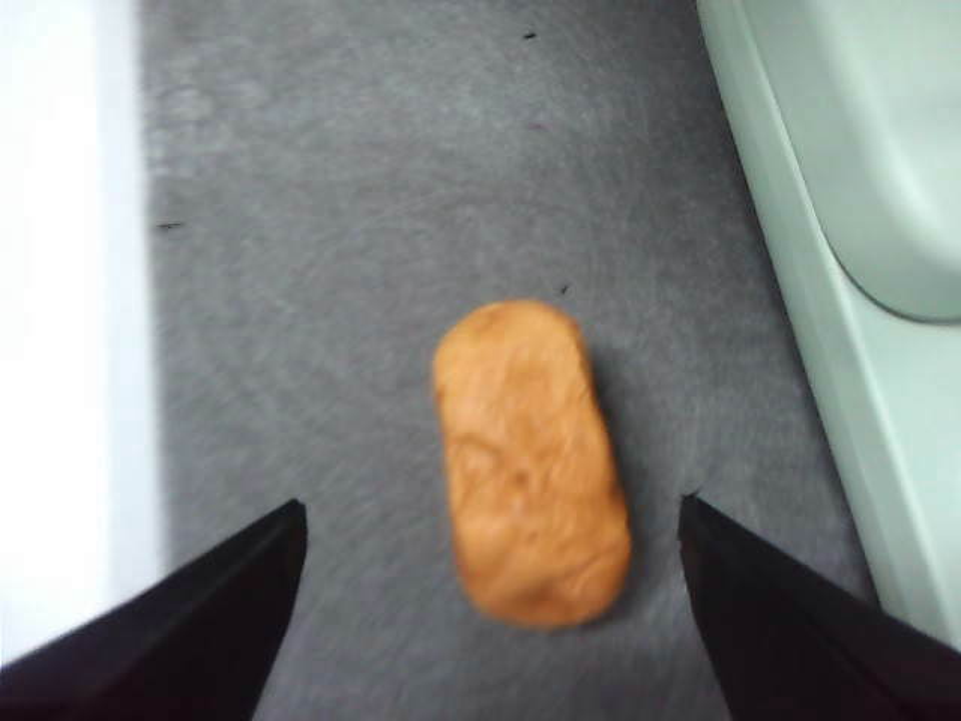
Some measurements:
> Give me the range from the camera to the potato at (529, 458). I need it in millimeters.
That's 185 millimeters.
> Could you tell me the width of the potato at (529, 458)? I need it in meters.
Approximately 0.05 meters.
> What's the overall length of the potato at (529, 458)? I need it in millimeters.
Maybe 93 millimeters.
